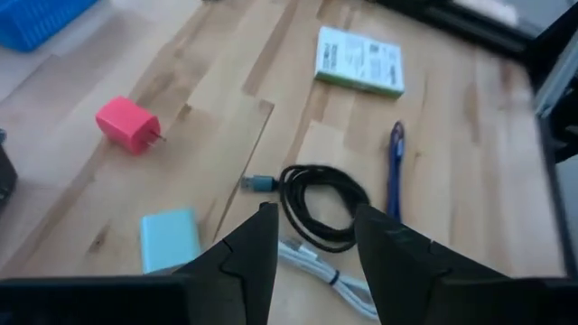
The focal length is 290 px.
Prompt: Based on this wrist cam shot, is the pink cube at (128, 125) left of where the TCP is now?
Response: yes

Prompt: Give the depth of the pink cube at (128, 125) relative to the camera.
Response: about 24.7cm

